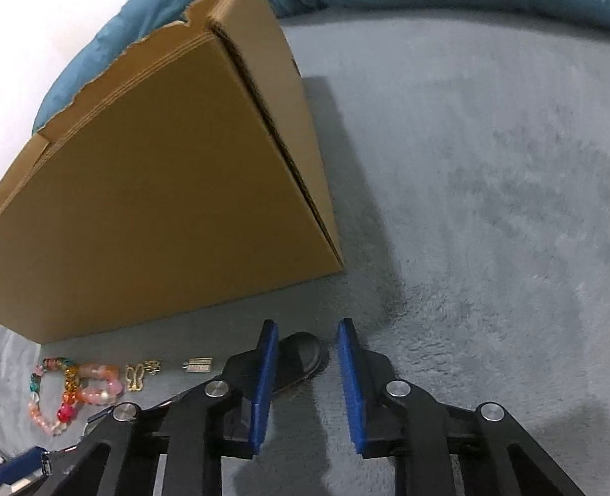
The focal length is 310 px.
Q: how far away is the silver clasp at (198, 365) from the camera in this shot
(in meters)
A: roughly 0.150 metres
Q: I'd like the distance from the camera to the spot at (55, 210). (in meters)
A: roughly 0.087 metres
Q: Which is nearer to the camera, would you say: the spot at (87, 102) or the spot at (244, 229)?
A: the spot at (244, 229)
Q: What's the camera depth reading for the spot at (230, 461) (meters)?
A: roughly 0.117 metres
